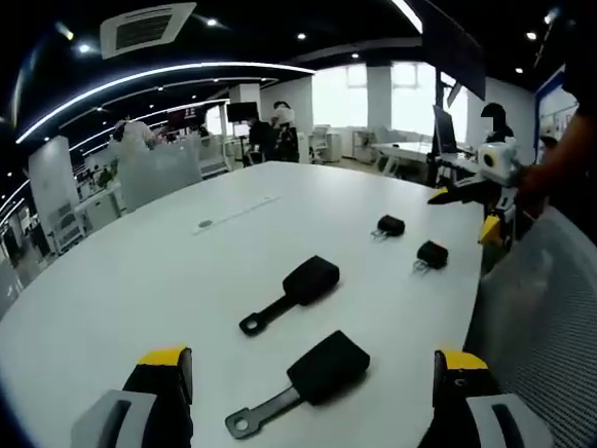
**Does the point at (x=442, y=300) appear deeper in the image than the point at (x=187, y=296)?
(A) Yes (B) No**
B

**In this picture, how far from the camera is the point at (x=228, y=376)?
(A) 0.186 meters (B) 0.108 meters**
A

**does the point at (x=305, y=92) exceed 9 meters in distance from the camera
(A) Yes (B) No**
B

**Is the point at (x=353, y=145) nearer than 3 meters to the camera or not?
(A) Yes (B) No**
B

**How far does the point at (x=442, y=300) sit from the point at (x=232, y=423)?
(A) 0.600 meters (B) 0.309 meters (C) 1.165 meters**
B

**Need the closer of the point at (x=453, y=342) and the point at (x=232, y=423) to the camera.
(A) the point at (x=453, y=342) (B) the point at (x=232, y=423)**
B

